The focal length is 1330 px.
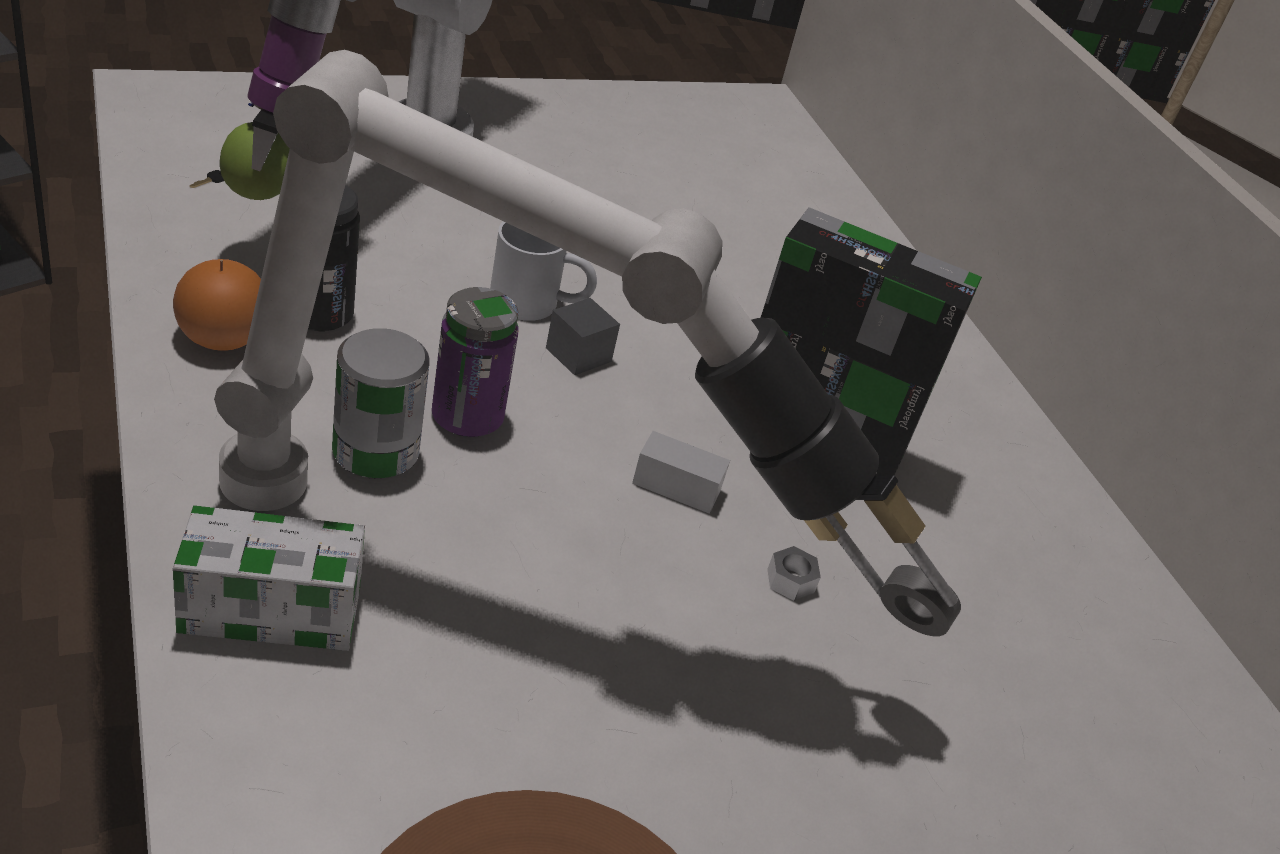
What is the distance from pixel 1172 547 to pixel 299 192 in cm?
83.8

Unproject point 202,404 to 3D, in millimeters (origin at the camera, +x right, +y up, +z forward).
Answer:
(-379, 20, 1149)

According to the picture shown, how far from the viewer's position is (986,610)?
1144mm

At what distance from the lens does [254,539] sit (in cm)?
95.2

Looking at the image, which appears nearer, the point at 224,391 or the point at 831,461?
the point at 831,461

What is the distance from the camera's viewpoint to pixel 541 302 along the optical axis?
1.318m

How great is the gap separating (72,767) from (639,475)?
3.153 ft

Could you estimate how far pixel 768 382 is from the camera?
861mm

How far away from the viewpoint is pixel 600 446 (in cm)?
120.7

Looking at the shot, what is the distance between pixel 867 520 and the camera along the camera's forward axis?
120.2 cm

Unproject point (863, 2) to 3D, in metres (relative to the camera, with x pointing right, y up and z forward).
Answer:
(0.277, 0.527, 1.646)

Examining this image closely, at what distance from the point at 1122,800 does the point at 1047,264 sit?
22.36 inches

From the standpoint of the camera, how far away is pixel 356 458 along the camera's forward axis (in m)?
1.103

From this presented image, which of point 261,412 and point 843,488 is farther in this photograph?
point 261,412

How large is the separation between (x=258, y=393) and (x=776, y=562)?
439 millimetres

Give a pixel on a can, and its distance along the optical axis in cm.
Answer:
(379,402), 106.1 cm

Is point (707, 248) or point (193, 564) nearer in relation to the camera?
point (707, 248)

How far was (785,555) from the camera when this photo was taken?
3.669 ft
